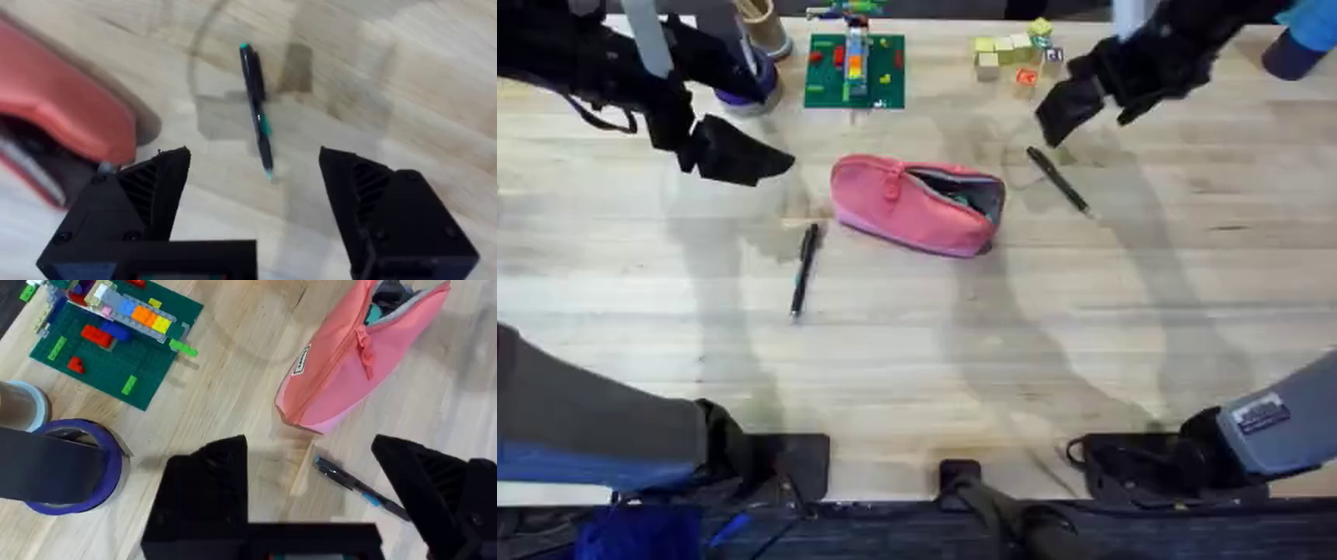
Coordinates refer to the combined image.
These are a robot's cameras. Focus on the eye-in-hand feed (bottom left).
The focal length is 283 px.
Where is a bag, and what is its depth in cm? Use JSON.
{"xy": [350, 357], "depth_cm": 28.6}
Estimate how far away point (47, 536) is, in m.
0.316
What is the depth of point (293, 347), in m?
0.375
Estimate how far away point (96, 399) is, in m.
0.348
